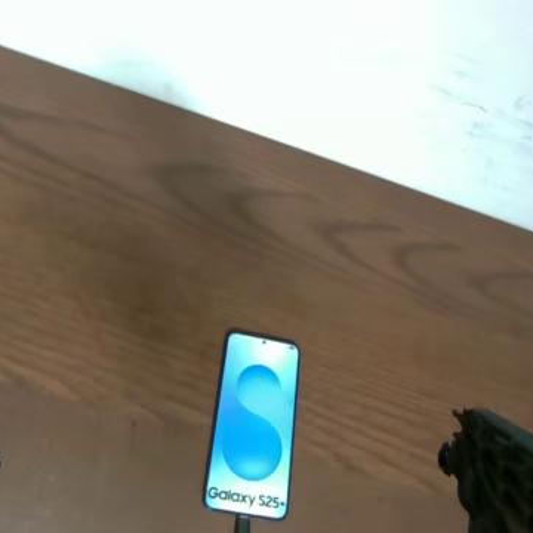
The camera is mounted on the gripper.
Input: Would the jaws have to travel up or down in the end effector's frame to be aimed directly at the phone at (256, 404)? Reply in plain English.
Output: In the gripper frame, the vertical direction toward the phone at (256, 404) is down.
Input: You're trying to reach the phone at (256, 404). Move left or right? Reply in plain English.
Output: The lateral correction needed for the phone at (256, 404) is to the right.
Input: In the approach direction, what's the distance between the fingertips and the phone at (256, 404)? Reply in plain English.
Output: The fingertips would draw even with the phone at (256, 404) after a forward move of 27.3 cm.
